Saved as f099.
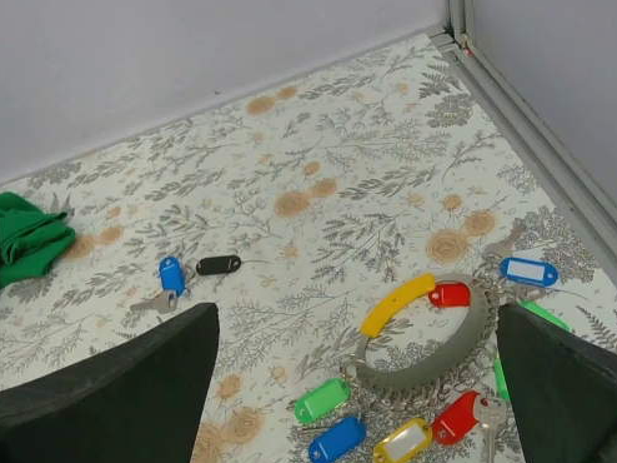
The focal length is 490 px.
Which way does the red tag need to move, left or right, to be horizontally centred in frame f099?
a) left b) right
a
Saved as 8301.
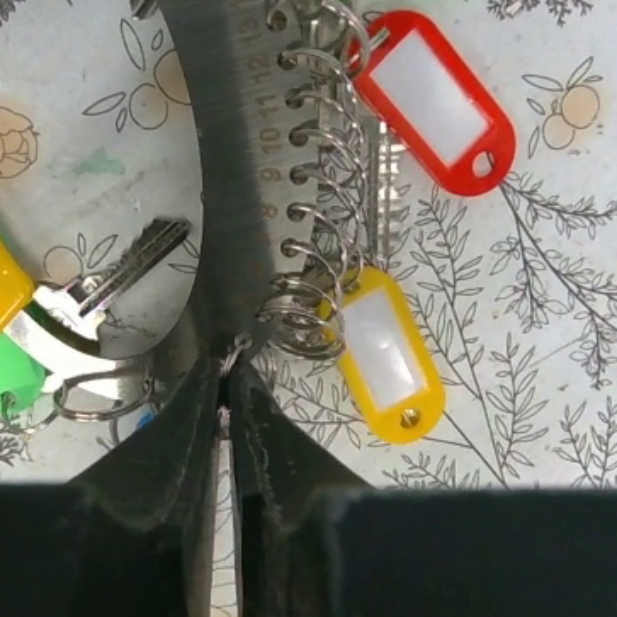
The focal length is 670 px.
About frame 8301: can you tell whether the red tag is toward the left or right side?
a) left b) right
b
